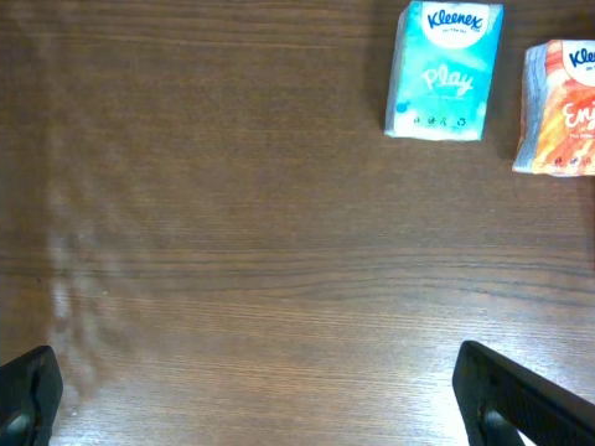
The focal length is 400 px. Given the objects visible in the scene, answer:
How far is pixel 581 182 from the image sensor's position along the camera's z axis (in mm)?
281

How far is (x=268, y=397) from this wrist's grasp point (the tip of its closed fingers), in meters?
0.234

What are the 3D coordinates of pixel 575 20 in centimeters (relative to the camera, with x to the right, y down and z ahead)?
(17.0, -12.5, 26.2)

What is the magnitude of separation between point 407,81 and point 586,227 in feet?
0.530

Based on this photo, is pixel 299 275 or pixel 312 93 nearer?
pixel 312 93

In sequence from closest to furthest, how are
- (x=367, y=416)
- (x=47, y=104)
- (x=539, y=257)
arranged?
(x=47, y=104), (x=539, y=257), (x=367, y=416)

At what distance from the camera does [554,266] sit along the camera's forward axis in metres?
0.290

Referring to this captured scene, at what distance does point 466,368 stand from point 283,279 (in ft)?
0.658

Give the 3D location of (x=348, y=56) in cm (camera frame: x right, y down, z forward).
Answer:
(3.2, -10.8, 26.4)

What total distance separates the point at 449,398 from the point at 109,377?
0.259 meters

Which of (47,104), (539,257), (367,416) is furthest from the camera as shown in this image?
(367,416)

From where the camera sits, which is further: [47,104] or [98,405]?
[98,405]

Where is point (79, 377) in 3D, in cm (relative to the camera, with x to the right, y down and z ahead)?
(-17.2, 12.2, 30.2)

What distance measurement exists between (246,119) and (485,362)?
220mm

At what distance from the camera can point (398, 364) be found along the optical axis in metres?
0.302

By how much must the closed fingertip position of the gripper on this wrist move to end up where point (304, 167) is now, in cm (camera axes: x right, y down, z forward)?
(1.4, -7.1, 18.1)

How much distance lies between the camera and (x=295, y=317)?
0.295 meters

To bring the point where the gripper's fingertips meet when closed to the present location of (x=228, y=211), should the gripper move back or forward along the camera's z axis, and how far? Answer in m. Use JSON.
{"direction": "forward", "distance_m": 0.185}

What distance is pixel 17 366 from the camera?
0.075m

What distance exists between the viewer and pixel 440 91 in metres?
0.241

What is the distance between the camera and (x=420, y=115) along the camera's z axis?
0.798ft

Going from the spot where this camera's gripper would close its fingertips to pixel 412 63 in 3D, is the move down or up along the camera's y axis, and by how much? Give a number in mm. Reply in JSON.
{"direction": "up", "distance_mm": 126}

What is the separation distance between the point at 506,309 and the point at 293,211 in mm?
165

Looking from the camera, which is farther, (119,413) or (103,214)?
(119,413)

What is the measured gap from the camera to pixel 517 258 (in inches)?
11.38

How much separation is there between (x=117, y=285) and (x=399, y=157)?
0.221 meters

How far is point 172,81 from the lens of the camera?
0.865 ft
